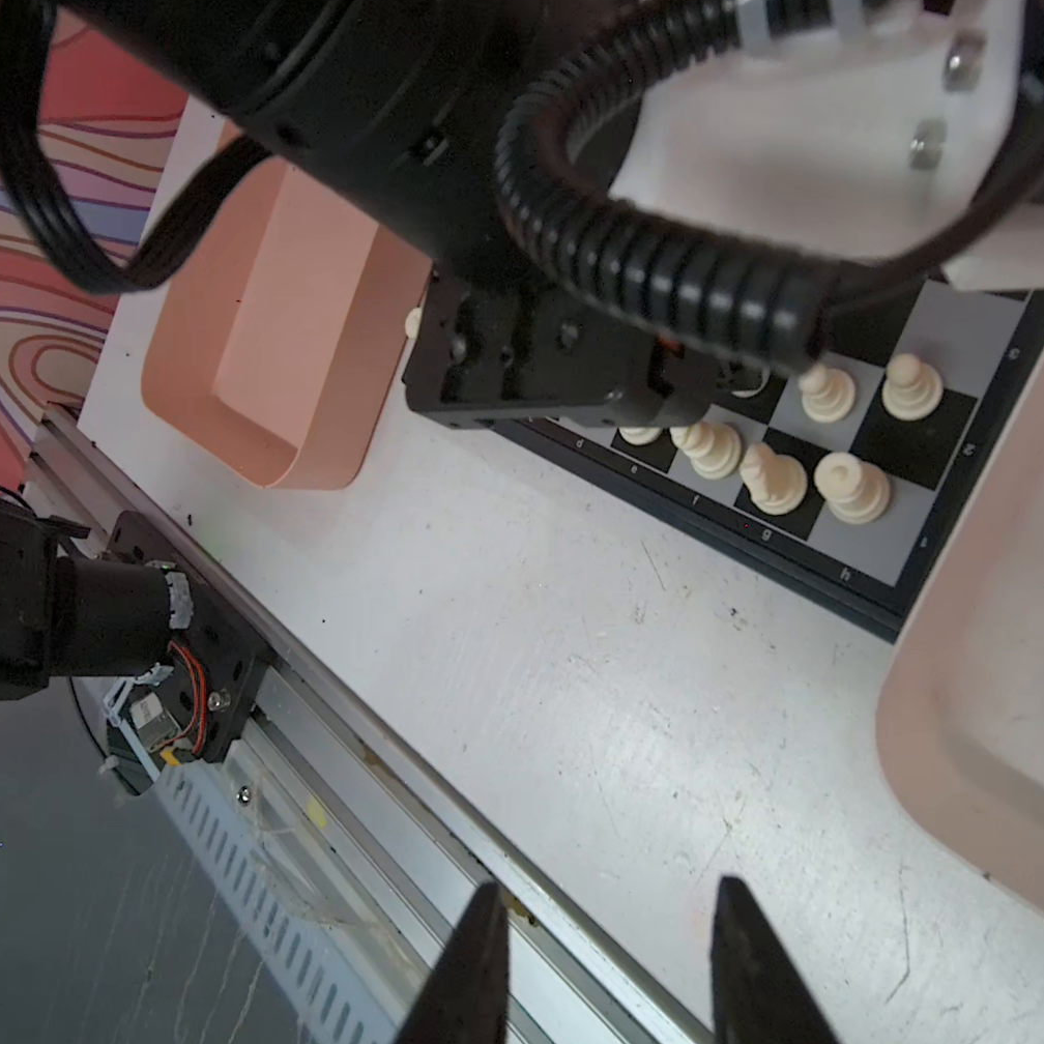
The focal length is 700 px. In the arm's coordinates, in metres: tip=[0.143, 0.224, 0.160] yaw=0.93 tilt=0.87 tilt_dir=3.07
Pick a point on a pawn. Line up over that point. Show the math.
Pawn: at (854, 486)
Going straight down, the gripper lands at: (851, 792)
Offset right in the picture ≈ 0.017 m
Offset up in the picture ≈ 0.080 m
Picture right, in the arm's axes = (cos(yaw), sin(yaw)) = (cos(0.93), sin(0.93)) = (0.598, 0.802)
Picture up, in the arm's axes = (-sin(yaw), cos(yaw)) = (-0.802, 0.598)
Move = offset right * picture right + offset up * picture up = 0.017 * (0.598, 0.802) + 0.080 * (-0.802, 0.598) = (-0.054, 0.061) m
Goal = tip + move = (0.143, 0.224) + (-0.054, 0.061) = (0.089, 0.285) m
Distance to move = sqrt((-0.054)^2 + 0.061^2) = 0.081 m
Lined up already (within 0.02 m)? 0.081 >= 0.02, so no
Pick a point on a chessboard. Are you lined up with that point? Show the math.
Chessboard: at (861, 568)
Going straight down, the gripper lands at: (851, 792)
Offset right in the picture ≈ 0.013 m
Offset up in the picture ≈ 0.061 m
Picture right, in the arm's axes = (cos(yaw), sin(yaw)) = (cos(0.93), sin(0.93)) = (0.598, 0.802)
Picture up, in the arm's axes = (-sin(yaw), cos(yaw)) = (-0.802, 0.598)
Move = offset right * picture right + offset up * picture up = 0.013 * (0.598, 0.802) + 0.061 * (-0.802, 0.598) = (-0.041, 0.047) m
Goal = tip + move = (0.143, 0.224) + (-0.041, 0.047) = (0.102, 0.271) m
Distance to move = sqrt((-0.041)^2 + 0.047^2) = 0.062 m
Lined up (within 0.02 m)? 0.062 >= 0.02, so no
